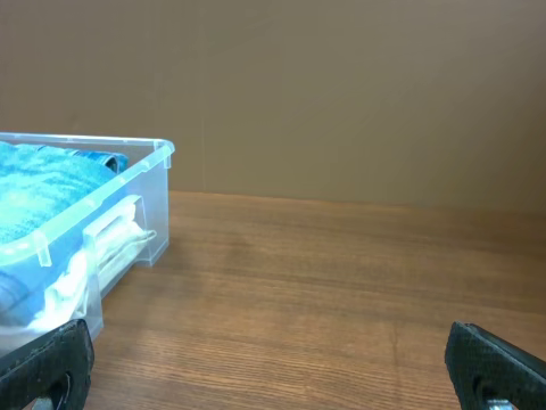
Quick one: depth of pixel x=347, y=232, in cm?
53.2 cm
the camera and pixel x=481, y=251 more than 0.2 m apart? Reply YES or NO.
YES
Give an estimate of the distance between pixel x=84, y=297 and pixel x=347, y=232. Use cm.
34.5 cm
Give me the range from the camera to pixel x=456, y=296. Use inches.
15.9 in
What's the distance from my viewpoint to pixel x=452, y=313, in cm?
37.9 cm
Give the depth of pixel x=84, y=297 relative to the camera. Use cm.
32.4 cm
